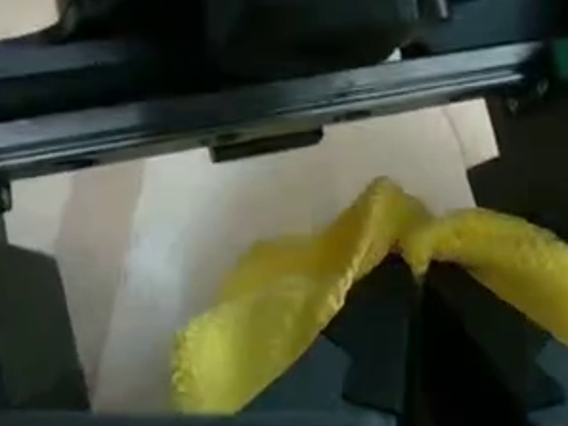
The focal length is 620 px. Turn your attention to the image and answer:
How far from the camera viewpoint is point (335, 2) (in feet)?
0.227

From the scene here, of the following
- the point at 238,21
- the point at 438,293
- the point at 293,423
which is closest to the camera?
the point at 293,423

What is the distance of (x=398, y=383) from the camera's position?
0.212 feet

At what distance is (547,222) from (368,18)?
0.188ft

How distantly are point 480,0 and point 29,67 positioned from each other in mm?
66

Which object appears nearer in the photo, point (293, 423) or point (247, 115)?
point (293, 423)

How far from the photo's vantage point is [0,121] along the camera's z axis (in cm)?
8.3

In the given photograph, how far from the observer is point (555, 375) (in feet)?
0.207

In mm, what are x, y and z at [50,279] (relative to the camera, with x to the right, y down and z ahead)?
(-33, 10, 97)

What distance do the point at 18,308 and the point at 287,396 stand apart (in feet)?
0.137

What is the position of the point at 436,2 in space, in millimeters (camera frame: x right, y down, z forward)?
(23, -32, 92)

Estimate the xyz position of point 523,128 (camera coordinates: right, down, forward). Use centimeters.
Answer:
(4.3, -1.5, 10.6)

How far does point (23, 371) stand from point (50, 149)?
29 mm

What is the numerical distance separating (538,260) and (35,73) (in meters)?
0.072

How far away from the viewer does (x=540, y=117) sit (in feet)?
0.330

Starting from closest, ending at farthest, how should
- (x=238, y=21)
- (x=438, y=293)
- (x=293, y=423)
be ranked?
(x=293, y=423)
(x=238, y=21)
(x=438, y=293)

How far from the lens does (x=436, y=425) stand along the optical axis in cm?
9.0

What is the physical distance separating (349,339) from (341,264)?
0.025 meters

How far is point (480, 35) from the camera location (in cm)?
9.3

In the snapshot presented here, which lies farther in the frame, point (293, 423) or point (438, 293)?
point (438, 293)

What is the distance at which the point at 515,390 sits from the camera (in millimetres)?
61

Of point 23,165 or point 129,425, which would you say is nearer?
point 129,425

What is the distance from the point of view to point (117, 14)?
8.4cm
